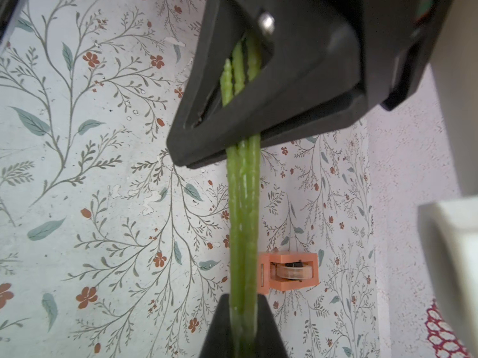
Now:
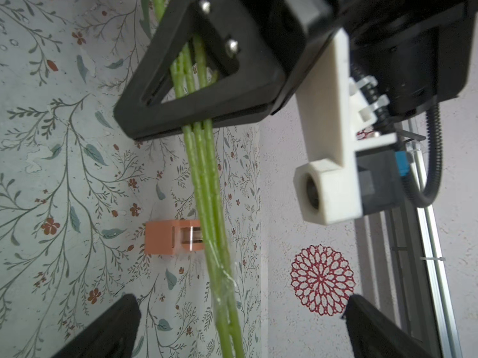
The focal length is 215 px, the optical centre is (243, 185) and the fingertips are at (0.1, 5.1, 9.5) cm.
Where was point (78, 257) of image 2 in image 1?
[180, 287]
